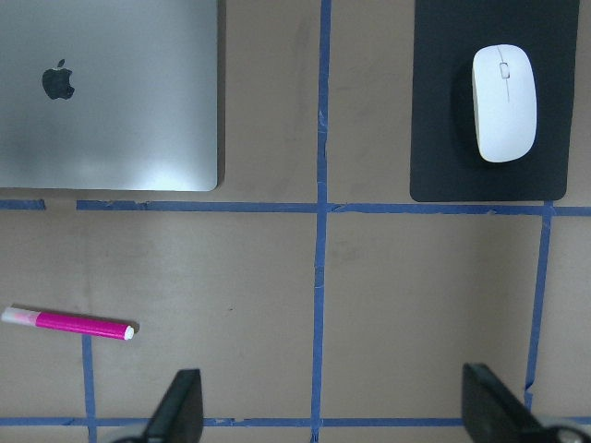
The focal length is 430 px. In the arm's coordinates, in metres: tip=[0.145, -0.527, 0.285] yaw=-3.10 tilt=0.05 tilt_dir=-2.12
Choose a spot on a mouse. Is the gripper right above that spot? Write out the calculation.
Mouse: at (503, 85)
Going straight down, the gripper lands at: (302, 256)
Error right in the picture ≈ 0.192 m
Error up in the picture ≈ 0.164 m
Picture right, in the arm's axes = (cos(yaw), sin(yaw)) = (cos(-3.10), sin(-3.10)) = (-0.999, -0.042)
Picture up, in the arm's axes = (-sin(yaw), cos(yaw)) = (0.042, -0.999)
Move = error right × picture right + error up × picture up = 0.192 × (-0.999, -0.042) + 0.164 × (0.042, -0.999) = (-0.185, -0.172) m
New position = tip + move = (0.145, -0.527) + (-0.185, -0.172) = (-0.040, -0.699) m
Length of the move = √((-0.185)² + (-0.172)²) = 0.253 m
Lined up (within 0.02 m)? 0.253 ≥ 0.02, so no
